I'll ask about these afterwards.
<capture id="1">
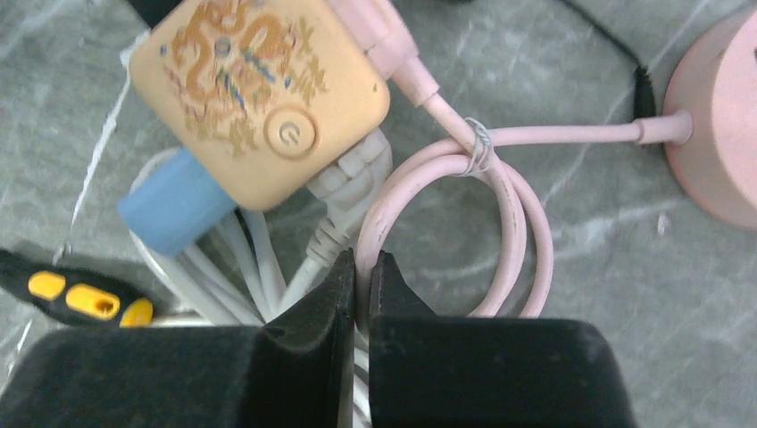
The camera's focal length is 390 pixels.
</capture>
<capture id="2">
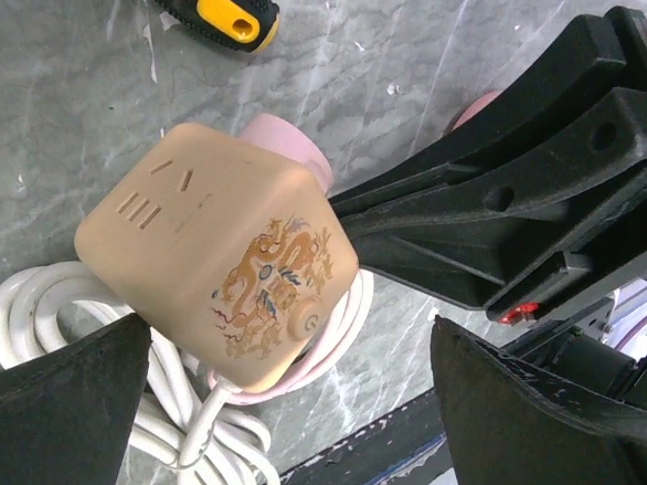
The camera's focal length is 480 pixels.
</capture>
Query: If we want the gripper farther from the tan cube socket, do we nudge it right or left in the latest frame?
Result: Right
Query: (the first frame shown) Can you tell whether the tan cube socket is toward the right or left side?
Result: Left
